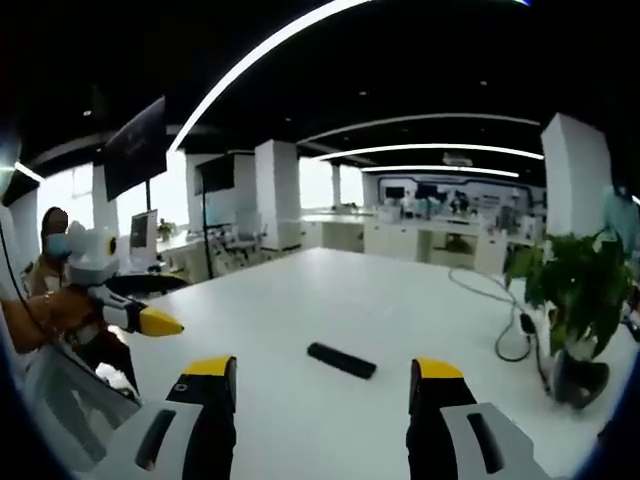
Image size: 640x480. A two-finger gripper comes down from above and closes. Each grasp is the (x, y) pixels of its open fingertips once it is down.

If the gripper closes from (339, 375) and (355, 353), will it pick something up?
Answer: Yes

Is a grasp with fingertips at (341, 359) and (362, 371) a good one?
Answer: No

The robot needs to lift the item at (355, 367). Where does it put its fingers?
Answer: [[332, 370], [350, 352]]

